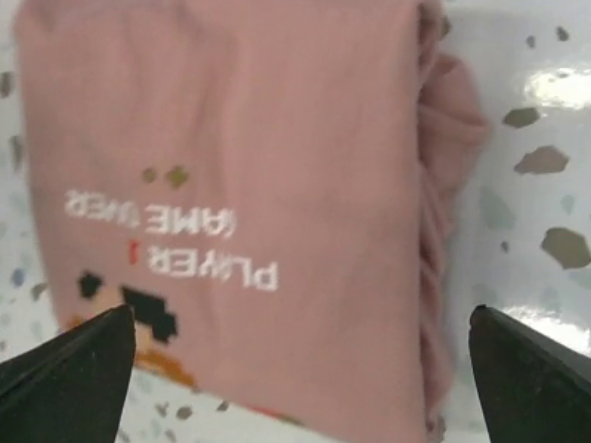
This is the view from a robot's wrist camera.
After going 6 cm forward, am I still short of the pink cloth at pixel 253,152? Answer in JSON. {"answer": true}
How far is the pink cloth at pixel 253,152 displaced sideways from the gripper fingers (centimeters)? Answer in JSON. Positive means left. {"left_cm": 2.1}
